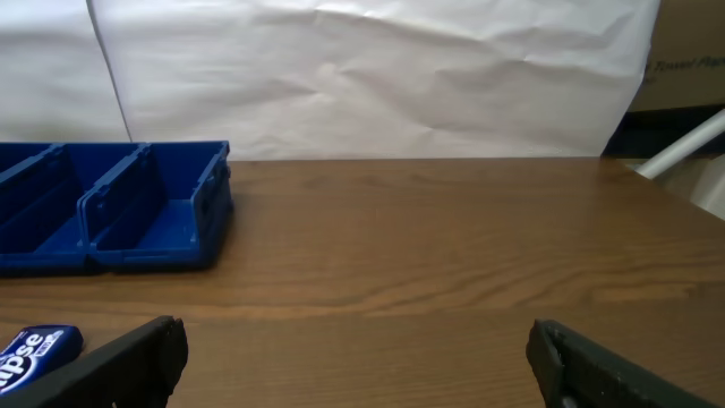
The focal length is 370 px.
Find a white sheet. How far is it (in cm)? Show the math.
Pixel: (374, 78)
Opposite edges: (118, 80), (641, 80)
Size in pixels = 641 - 118 = 523 px
True size ~ 80.0 cm
Distance from the camera = focal length * true size / size in pixels = 370 * 80.0 / 523 = 56.6 cm
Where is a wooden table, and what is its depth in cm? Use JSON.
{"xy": [454, 237], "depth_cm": 43.8}
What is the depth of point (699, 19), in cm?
60.9
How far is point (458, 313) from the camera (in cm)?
33.3
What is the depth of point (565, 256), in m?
0.411
